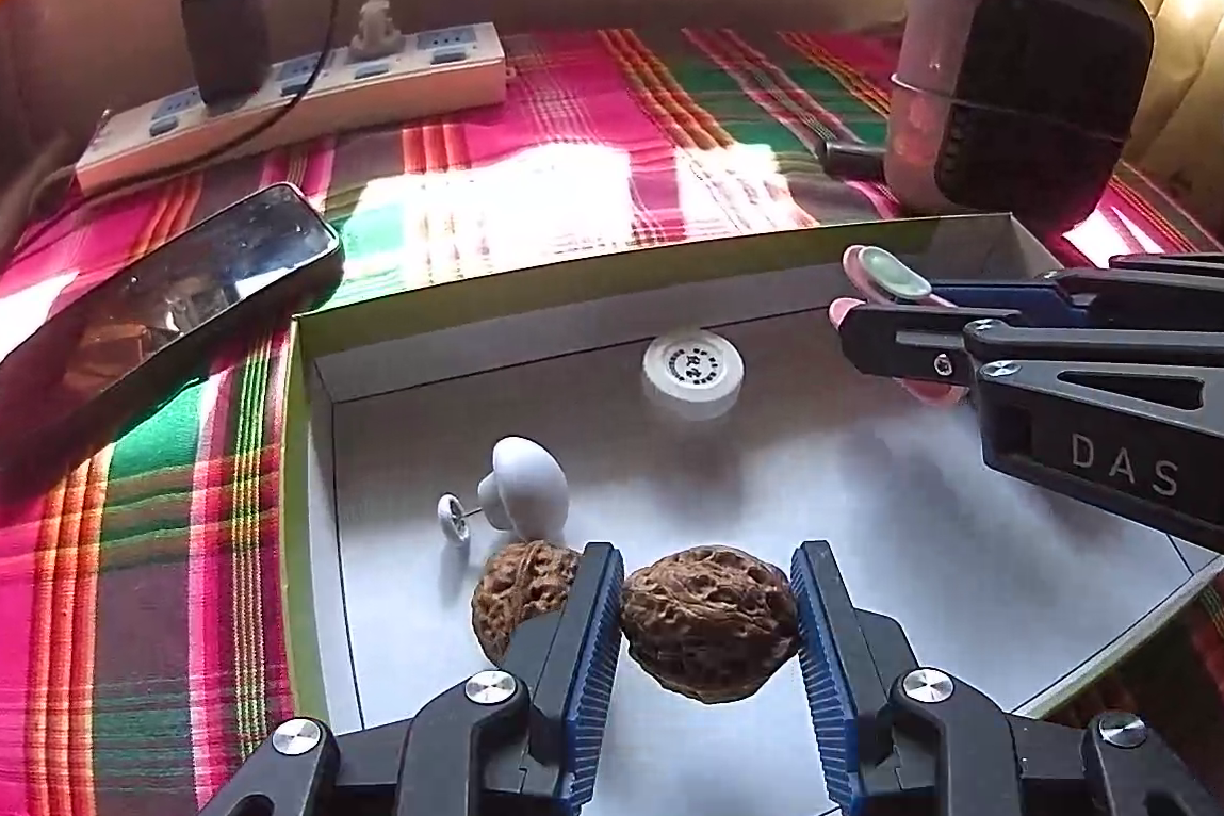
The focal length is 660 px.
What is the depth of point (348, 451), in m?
0.160
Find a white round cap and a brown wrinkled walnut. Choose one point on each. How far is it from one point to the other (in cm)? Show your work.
White round cap: at (695, 375), depth ≈ 16.9 cm
Brown wrinkled walnut: at (706, 620), depth ≈ 9.6 cm
Difference across the image ≈ 4.0 cm
Depth difference = 16.9 − 9.6 = 7.3 cm
Distance = √(difference across the image² + depth difference²) = √(4.0² + 7.3²) = 8.3 cm
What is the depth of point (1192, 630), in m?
0.155
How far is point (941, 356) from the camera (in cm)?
14.3
